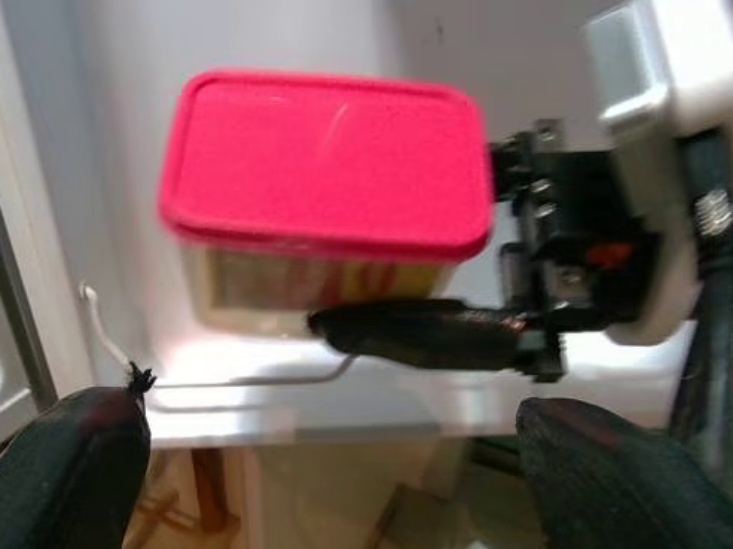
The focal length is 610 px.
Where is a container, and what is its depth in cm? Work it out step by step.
Position in the image: (324, 165)
Edges: (158, 199), (492, 216)
Size in pixels = √((492 − 158)² + (216 − 199)²) = 334 px
Real size ≈ 9.3 cm
Distance = focal length × real size / size in pixels = 610 × 9.3 / 334 = 17.0 cm
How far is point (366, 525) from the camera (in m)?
0.794
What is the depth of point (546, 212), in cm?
17.2
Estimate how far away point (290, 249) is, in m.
0.170
